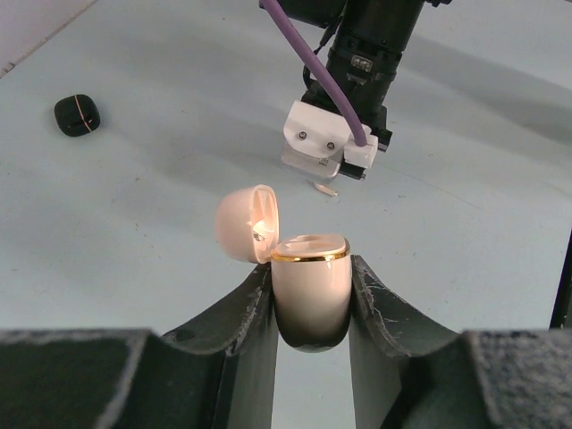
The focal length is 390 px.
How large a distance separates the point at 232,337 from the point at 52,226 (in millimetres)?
419

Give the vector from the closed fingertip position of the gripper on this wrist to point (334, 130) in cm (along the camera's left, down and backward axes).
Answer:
(-2.0, -7.5, -10.4)

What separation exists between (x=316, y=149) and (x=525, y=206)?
295 millimetres

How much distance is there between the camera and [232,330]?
8.0 centimetres

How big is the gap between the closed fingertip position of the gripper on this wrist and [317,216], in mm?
267

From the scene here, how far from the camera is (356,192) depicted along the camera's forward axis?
1.399 feet

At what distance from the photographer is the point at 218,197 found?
43.1 cm

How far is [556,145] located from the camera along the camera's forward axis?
446mm

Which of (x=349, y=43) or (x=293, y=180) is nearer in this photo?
(x=349, y=43)

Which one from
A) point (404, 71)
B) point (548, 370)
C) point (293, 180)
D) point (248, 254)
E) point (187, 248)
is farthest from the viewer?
point (404, 71)

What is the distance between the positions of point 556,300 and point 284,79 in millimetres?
407

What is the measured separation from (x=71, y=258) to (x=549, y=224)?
50.6cm

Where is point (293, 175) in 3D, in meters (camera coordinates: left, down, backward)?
(-0.010, -0.044, -0.439)

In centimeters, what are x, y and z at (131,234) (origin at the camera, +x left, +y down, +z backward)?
(15.9, 2.1, -41.5)

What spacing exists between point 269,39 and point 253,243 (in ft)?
1.662

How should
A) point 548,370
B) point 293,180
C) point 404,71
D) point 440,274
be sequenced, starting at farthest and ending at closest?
point 404,71 > point 293,180 > point 440,274 > point 548,370

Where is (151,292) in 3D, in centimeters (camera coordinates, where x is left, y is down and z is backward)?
(13.0, 7.6, -38.6)

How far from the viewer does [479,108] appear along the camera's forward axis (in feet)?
1.558

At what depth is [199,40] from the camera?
0.546 meters

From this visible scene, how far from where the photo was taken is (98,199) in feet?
1.431

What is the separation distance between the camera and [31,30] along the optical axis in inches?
21.75

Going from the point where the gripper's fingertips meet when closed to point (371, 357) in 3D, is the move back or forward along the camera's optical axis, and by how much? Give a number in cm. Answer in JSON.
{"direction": "back", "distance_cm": 7.7}

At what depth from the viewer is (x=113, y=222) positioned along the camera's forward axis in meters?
0.422

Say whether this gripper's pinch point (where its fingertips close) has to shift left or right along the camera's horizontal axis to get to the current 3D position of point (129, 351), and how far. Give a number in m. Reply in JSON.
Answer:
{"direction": "left", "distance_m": 0.027}

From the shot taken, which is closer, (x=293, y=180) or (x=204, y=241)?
(x=204, y=241)

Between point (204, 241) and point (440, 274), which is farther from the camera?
point (204, 241)
